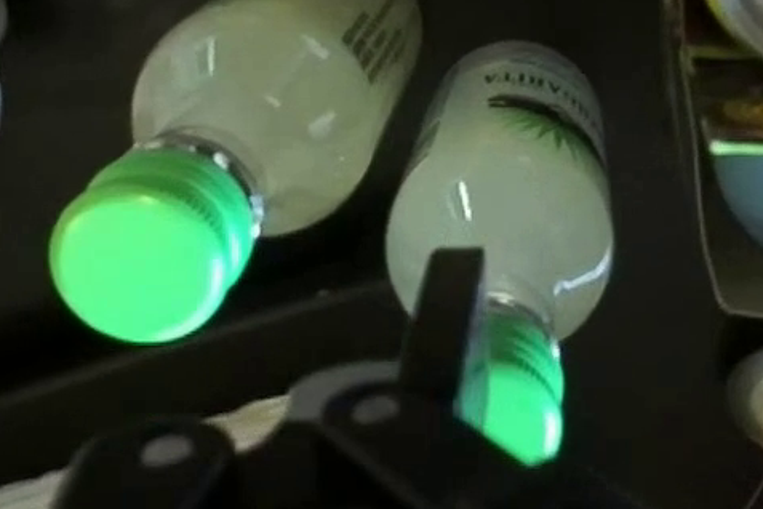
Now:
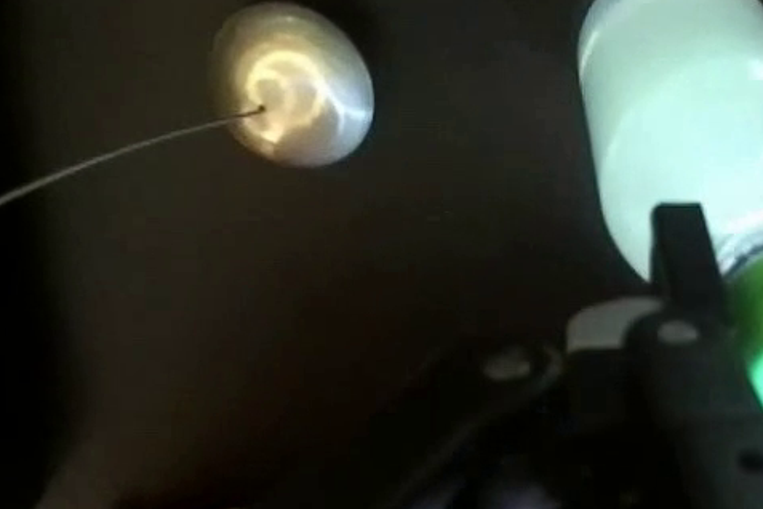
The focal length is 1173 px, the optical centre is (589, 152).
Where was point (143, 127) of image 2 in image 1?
[675, 449]
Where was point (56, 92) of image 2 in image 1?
[606, 446]
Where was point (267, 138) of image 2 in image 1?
out of view
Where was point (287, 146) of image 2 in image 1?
out of view
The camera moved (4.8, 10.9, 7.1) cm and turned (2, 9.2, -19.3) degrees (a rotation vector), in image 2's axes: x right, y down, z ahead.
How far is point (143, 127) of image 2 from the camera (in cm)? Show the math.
In image 1: (675, 449)
Lens distortion: small
Corrected for the turn = (675, 449) rotated by (-2, -9.2, 19.3) degrees = (378, 475)
Shift in y = 475 − 127 = 348 px
Pixels from centre = 475 − 152 = 323 px
Depth = (focal length × move down − pixels from centre × move ahead) ÷ shift = (1173 × 10.9 − 323 × 7.1) ÷ 348 = (12785.7 − 2293.3) ÷ 348 = 10492.4 ÷ 348 = 30.2 cm
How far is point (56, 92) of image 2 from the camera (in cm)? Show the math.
In image 1: (606, 446)
Lens distortion: small
Corrected for the turn = (606, 446) rotated by (-2, -9.2, 19.3) degrees = (311, 452)
Shift in y = 452 − 92 = 360 px
Pixels from centre = 452 − 152 = 300 px
Depth = (focal length × move down − pixels from centre × move ahead) ÷ shift = (1173 × 10.9 − 300 × 7.1) ÷ 360 = (12785.7 − 2130) ÷ 360 = 10655.7 ÷ 360 = 29.6 cm
